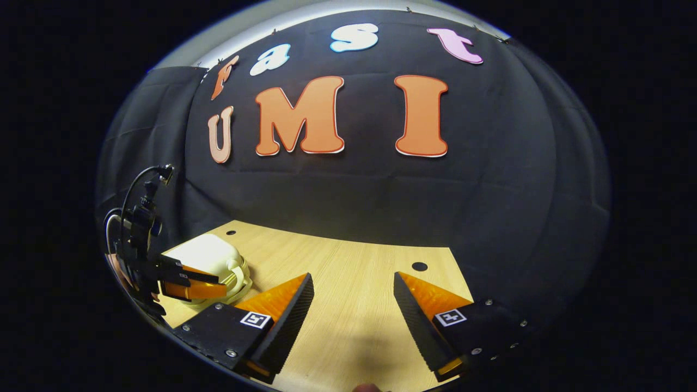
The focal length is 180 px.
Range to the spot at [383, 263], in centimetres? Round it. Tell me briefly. In camera coordinates, the spot at [383, 263] has a depth of 53 centimetres.
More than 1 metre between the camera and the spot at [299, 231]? no
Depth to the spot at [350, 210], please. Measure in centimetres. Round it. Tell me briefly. The distance from the camera to the spot at [350, 210] is 60 centimetres.
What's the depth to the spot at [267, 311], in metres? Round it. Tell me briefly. The spot at [267, 311] is at a depth of 0.08 metres.
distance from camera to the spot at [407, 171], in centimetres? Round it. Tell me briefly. In this image, the depth of the spot at [407, 171] is roughly 49 centimetres.
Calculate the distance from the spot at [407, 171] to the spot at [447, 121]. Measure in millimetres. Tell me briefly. The spot at [447, 121] lies at a distance from the spot at [407, 171] of about 217 millimetres.
